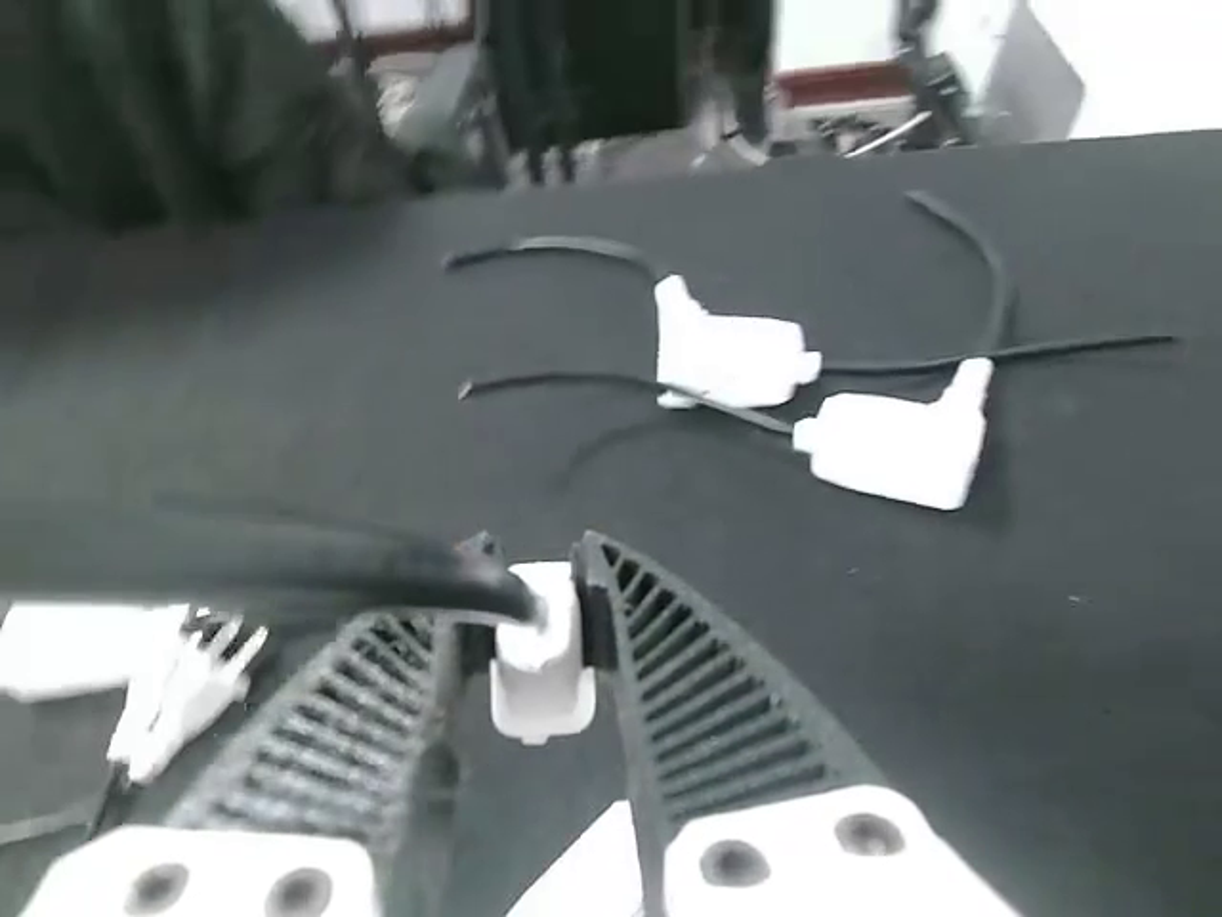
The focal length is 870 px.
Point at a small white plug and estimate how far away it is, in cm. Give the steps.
Location: (541, 679)
Opposite edges: (496, 655), (580, 651)
Span in the image = √((580 − 496)² + (655 − 651)²) = 84 px
Actual span ≈ 1.2 cm
Depth = focal length × actual span ÷ span in the image = 870 × 1.2 ÷ 84 = 12.4 cm
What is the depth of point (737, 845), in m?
0.076
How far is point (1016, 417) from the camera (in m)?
0.306
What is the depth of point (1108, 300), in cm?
33.4
